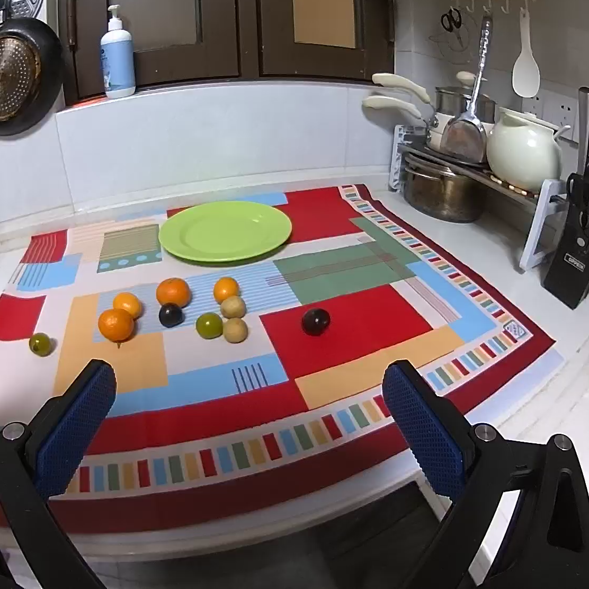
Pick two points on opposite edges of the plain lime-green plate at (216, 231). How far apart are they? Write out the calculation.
Actual size ≈ 21.5 cm
Edges: (158, 235), (291, 228)
Size in the image = √((291 − 158)² + (235 − 228)²) = 133 px
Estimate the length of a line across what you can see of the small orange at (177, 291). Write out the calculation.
Actual size ≈ 4.1 cm
Edges: (157, 289), (191, 294)
Size in the image = √((191 − 157)² + (294 − 289)²) = 34 px
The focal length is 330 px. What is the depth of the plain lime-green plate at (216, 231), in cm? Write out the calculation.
Distance from the camera = focal length × actual size / size in the image = 330 × 21.5 / 133 = 53.3 cm
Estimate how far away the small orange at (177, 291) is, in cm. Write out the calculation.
Distance from the camera = focal length × actual size / size in the image = 330 × 4.1 / 34 = 39.8 cm
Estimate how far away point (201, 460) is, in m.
0.221
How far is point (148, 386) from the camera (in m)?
0.286
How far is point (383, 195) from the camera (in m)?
0.691
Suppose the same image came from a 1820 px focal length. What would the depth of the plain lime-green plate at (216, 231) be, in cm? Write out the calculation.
Distance from the camera = focal length × actual size / size in the image = 1820 × 21.5 / 133 = 294.2 cm
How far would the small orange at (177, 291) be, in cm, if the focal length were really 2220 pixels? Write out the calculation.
Distance from the camera = focal length × actual size / size in the image = 2220 × 4.1 / 34 = 267.7 cm
